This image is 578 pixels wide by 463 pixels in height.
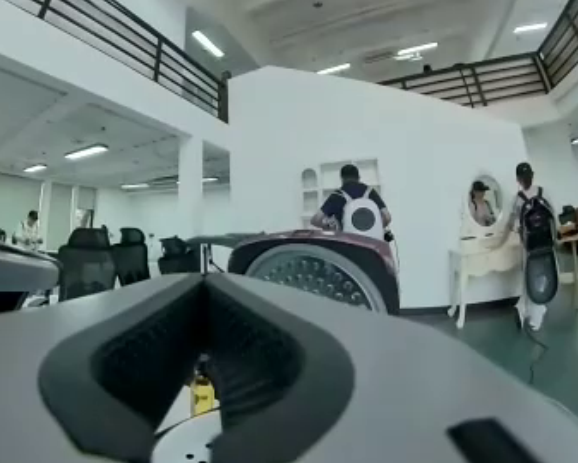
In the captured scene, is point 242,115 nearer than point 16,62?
No

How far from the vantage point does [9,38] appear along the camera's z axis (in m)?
0.757

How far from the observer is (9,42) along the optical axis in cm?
76.8

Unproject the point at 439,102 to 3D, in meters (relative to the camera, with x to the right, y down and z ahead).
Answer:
(1.974, -1.445, 2.911)

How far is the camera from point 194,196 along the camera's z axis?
3024 mm

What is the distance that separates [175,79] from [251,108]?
4.111ft

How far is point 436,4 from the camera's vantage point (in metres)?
4.559

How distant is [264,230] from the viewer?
361.7 cm

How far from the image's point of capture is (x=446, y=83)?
13.831ft

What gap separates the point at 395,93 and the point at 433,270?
215.7 centimetres

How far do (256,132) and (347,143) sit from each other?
4.355ft

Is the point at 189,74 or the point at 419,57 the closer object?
the point at 189,74

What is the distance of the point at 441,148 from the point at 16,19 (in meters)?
4.417

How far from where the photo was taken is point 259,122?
3.585 metres

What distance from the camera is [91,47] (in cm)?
141.3

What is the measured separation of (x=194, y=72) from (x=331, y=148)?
7.672ft

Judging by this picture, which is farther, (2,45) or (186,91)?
(186,91)

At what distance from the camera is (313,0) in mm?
4361

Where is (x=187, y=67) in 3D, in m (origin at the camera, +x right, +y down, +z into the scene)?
(-1.406, -2.364, 3.040)

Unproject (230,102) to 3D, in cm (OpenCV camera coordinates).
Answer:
(-88.3, -207.4, 374.5)

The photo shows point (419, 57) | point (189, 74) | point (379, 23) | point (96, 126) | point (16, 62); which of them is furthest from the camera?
point (419, 57)

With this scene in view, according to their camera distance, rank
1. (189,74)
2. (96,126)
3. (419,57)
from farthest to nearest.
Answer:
(419,57)
(189,74)
(96,126)

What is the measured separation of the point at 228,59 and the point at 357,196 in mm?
5497
